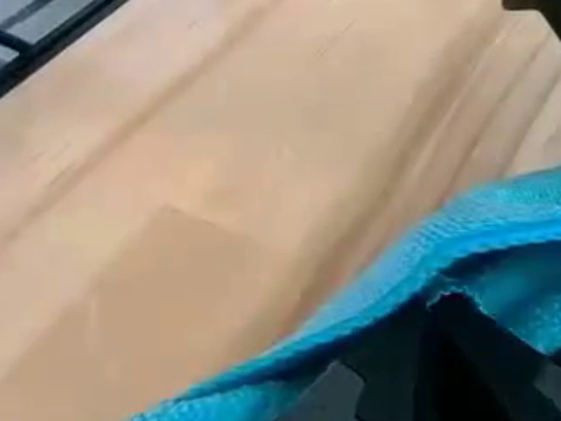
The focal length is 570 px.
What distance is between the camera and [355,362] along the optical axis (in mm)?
72

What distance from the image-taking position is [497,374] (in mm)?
66

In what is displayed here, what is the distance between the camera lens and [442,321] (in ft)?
0.278

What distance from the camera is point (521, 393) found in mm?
61

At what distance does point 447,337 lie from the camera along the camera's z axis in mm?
81

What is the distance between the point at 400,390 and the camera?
64mm

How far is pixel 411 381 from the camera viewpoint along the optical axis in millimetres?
67

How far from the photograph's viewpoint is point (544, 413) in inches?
2.25
